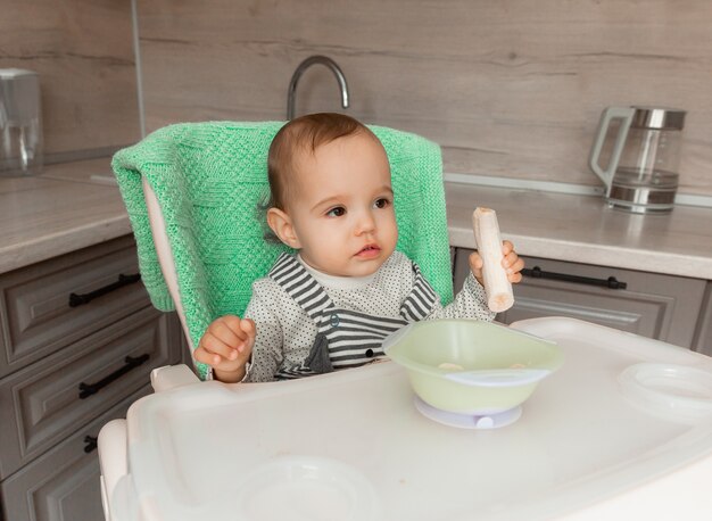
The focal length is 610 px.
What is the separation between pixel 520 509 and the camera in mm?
418

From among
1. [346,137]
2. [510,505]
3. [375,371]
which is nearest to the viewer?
[510,505]

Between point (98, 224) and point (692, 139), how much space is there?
1.31 metres

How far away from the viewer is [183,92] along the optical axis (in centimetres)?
185

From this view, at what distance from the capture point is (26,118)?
1444mm

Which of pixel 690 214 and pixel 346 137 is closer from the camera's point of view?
pixel 346 137

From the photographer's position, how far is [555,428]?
1.75ft

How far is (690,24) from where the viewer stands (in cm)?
138

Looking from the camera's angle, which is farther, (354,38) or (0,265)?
(354,38)

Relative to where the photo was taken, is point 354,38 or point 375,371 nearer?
point 375,371

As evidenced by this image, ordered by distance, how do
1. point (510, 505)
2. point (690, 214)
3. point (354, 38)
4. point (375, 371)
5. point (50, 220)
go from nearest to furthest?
point (510, 505)
point (375, 371)
point (50, 220)
point (690, 214)
point (354, 38)

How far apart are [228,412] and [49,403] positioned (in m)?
0.67

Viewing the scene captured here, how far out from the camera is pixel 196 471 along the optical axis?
1.51 feet

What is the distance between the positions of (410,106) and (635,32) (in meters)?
0.56

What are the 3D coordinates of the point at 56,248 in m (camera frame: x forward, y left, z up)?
(0.98, 0.48, 0.02)

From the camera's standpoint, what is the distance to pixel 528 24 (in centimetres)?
149

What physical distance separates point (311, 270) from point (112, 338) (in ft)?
1.70

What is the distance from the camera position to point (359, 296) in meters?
0.91

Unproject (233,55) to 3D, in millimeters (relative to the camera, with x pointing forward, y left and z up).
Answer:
(1767, 353, 592)

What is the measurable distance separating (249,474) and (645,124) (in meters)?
1.23

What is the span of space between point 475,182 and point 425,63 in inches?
13.3

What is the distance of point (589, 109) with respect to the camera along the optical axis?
1.50 m

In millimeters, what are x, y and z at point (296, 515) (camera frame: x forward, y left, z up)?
(404, 39, -168)
